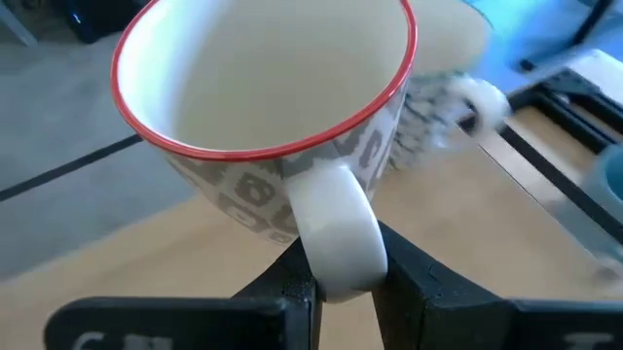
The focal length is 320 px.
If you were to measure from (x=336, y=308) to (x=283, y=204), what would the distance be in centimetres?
13.9

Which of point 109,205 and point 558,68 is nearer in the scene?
point 558,68

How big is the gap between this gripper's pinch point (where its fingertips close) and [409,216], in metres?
0.141

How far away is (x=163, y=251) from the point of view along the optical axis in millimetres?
239

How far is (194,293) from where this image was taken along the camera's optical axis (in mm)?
219

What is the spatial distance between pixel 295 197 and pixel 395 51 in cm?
6.0

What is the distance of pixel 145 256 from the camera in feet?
0.780

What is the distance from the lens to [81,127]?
180.3 cm

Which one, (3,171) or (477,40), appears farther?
(3,171)

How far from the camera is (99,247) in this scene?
0.246 metres

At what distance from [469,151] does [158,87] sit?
0.788ft

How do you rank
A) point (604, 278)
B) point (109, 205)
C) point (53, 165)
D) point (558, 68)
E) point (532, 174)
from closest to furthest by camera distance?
1. point (604, 278)
2. point (532, 174)
3. point (558, 68)
4. point (109, 205)
5. point (53, 165)

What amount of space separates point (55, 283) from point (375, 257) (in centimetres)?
26.8

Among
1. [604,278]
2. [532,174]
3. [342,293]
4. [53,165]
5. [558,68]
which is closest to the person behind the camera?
[342,293]

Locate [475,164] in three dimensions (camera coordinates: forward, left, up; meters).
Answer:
(0.255, -0.131, 0.011)

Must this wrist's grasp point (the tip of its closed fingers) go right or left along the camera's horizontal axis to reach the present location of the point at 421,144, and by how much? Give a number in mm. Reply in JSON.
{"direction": "right", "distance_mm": 66}

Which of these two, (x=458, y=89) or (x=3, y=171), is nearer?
(x=458, y=89)

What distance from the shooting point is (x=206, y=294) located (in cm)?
21.9

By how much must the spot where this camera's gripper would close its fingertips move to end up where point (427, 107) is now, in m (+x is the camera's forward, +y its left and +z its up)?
(0.080, -0.058, 0.062)

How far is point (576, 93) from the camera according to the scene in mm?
445

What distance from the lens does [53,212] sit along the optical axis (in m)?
1.489

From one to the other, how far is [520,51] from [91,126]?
2425 mm

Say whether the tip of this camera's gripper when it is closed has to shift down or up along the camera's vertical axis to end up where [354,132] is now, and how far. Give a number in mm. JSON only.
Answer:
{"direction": "up", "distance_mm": 30}

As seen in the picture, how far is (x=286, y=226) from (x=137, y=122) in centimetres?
5.4

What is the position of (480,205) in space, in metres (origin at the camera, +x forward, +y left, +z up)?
(0.235, -0.124, -0.020)

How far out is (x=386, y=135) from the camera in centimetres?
9.6

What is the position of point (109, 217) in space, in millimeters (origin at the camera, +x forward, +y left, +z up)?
(1443, 946, -179)
